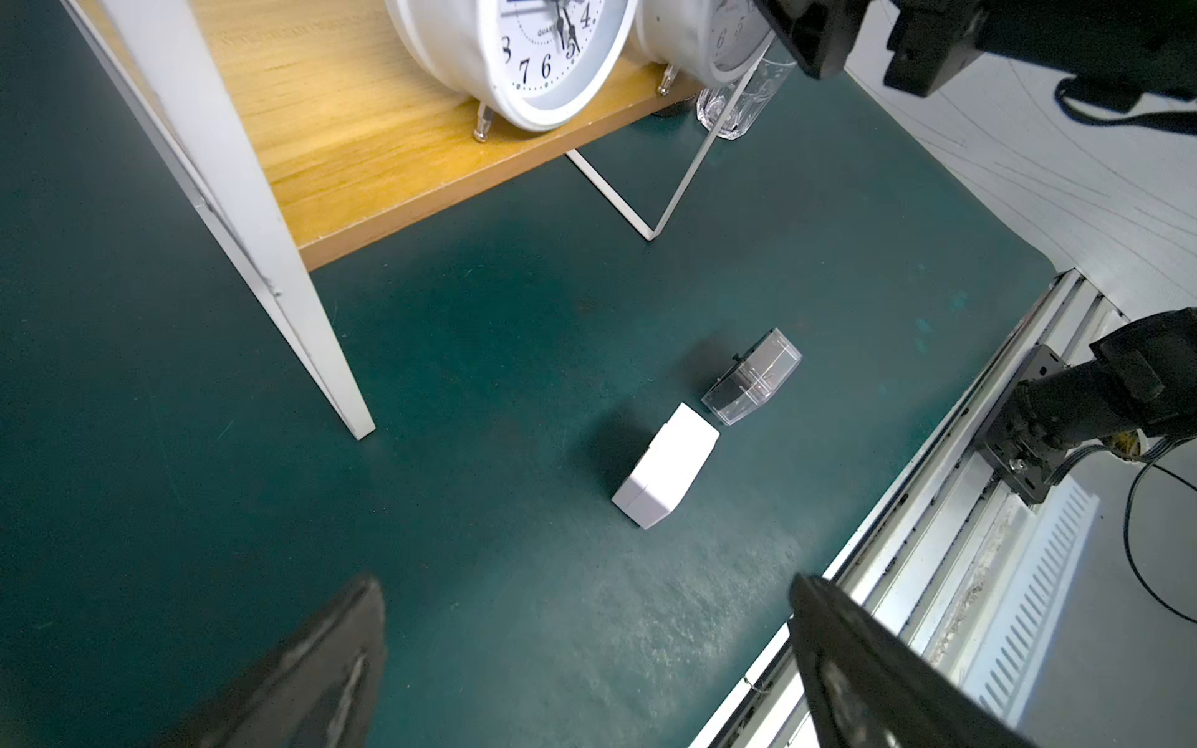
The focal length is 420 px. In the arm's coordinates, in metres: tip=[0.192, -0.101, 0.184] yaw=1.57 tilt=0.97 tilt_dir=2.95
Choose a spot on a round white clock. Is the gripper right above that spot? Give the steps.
Round white clock: pixel (696, 35)
Where the gripper would land: (514, 596)
Error right in the image ~ 0.044 m
Error up in the image ~ 0.212 m
Image right, in the arm's axes = (cos(yaw), sin(yaw)) = (cos(1.57), sin(1.57)) = (0.001, 1.000)
Image up, in the arm's axes = (-sin(yaw), cos(yaw)) = (-1.000, 0.001)
Move = error right * image right + error up * image up = 0.044 * (0.001, 1.000) + 0.212 * (-1.000, 0.001) = (-0.212, 0.044) m
Target = tip + move = (0.192, -0.101) + (-0.212, 0.044) = (-0.020, -0.057) m
Length of the move = sqrt((-0.212)**2 + 0.044**2) = 0.217 m
Lined up (within 0.02 m)? 0.217 >= 0.02, so no
